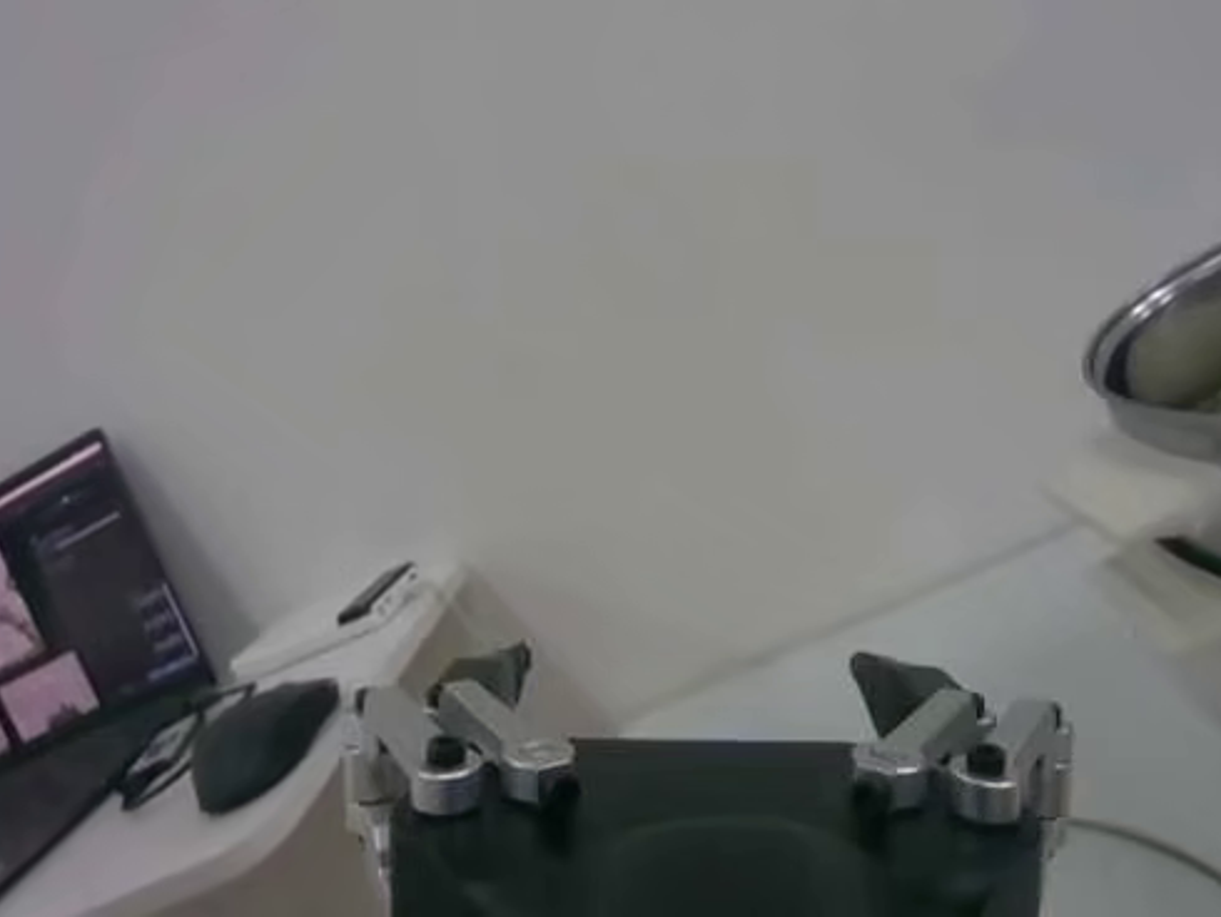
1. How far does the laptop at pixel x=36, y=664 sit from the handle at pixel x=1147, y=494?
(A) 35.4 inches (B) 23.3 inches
A
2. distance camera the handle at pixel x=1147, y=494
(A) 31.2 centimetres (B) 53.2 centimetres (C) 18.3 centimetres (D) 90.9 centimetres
A
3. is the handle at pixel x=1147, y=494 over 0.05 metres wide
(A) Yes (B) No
A
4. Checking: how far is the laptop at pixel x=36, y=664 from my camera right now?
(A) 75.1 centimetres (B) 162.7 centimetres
A
